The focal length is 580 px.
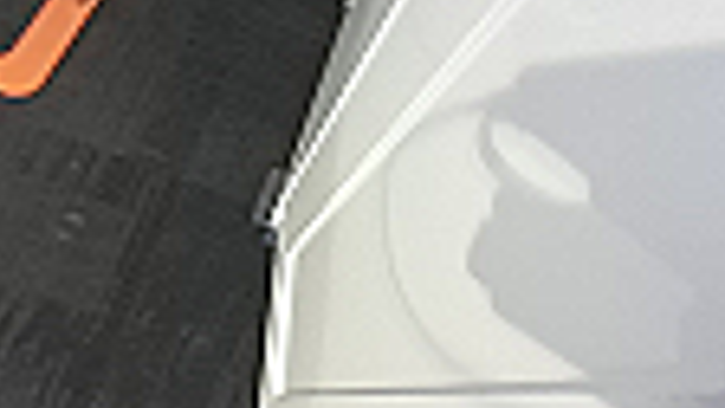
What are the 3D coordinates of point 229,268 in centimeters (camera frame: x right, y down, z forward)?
(-21.3, 10.5, 95.4)

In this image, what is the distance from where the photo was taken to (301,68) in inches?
43.01

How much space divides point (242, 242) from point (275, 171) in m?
0.14

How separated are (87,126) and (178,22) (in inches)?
9.56

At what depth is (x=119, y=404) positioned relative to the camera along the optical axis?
33.59 inches

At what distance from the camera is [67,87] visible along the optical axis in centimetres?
95.1

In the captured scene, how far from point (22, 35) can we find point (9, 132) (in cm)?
15.9

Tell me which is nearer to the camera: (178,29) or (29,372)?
(29,372)

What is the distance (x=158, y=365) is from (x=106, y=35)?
545 millimetres

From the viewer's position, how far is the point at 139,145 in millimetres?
962

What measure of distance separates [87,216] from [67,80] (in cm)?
22.4

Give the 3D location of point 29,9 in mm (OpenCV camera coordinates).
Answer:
(-524, -306, 955)

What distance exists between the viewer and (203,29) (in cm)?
105.3

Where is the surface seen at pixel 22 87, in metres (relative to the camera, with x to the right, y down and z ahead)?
(-0.516, -0.177, 0.922)

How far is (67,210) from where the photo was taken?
905mm

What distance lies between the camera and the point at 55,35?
95.7cm

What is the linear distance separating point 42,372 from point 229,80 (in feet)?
1.78

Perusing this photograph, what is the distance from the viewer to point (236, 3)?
108.6cm

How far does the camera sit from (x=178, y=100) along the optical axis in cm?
100.3

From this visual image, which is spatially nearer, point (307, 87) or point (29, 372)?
point (29, 372)
